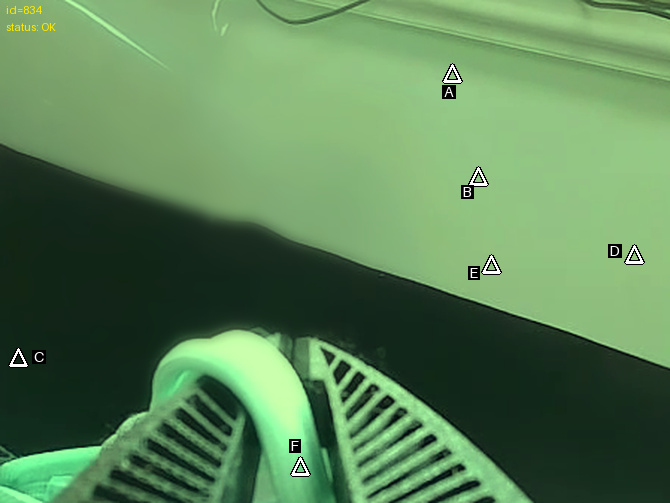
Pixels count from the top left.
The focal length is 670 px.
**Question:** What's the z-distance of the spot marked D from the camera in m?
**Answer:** About 0.487 m from the camera.

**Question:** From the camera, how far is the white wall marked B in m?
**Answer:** Close to 0.503 m.

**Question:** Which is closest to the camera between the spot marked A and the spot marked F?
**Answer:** The nearer one is the spot marked F.

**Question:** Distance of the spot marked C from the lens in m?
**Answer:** About 0.543 m.

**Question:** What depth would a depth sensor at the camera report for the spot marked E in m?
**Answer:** Close to 0.551 m.

